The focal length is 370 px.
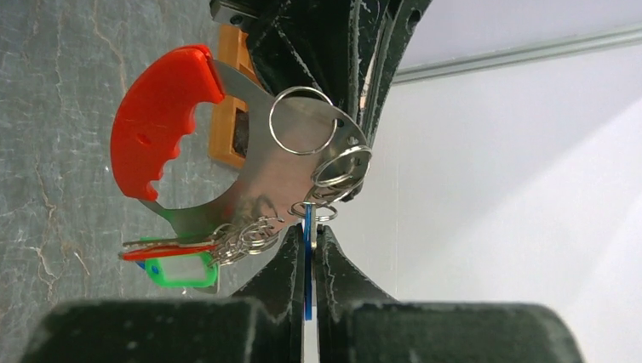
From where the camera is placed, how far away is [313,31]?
0.520 feet

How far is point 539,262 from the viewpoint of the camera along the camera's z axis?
73.2cm

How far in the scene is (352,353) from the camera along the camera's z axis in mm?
34

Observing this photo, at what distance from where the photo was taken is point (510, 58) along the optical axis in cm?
86.4

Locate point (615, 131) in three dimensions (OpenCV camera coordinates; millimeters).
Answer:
(593, -101, 748)

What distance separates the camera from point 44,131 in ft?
1.302

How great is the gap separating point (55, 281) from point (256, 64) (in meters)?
0.380

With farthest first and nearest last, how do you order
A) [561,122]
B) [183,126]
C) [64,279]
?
[561,122], [64,279], [183,126]

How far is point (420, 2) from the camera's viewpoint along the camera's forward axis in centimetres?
15.0

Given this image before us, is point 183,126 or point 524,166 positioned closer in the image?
point 183,126

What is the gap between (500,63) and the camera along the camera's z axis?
877 mm

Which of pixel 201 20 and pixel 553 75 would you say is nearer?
pixel 201 20

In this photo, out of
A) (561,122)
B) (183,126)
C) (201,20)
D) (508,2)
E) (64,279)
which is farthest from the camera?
(561,122)

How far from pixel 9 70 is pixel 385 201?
723 mm

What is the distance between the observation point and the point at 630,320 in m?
0.650

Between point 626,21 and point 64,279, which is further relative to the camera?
point 626,21

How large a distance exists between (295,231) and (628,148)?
860 mm

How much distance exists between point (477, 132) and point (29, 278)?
84.8 centimetres

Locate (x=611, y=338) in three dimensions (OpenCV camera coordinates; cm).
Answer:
(51.9, 28.2, 65.2)

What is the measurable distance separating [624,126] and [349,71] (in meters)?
0.847

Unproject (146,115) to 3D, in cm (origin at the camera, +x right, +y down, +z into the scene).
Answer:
(-7.0, -2.7, 14.7)

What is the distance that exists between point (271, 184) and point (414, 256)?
74.0 cm

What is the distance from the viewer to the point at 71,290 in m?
0.407
